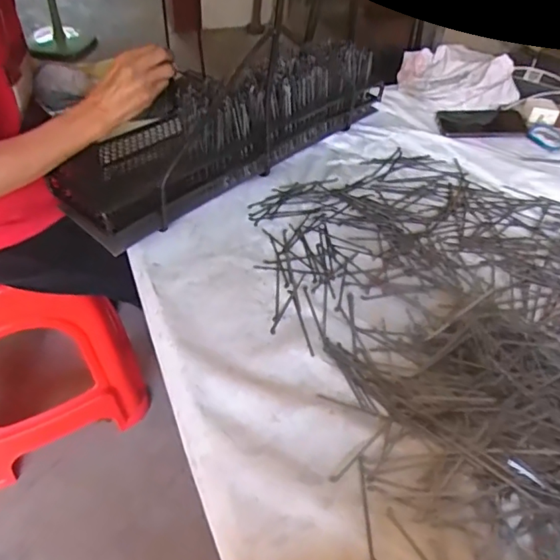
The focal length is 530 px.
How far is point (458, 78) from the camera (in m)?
1.02
